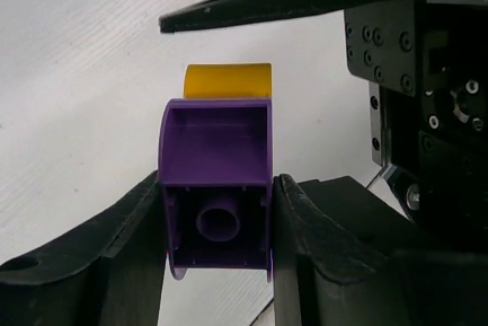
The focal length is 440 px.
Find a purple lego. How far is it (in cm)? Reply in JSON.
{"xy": [216, 141], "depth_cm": 13.0}
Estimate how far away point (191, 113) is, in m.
0.133
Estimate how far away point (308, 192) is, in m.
0.195
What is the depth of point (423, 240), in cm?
15.8
